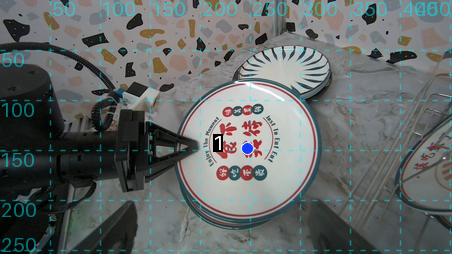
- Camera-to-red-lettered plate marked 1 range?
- 0.261 metres
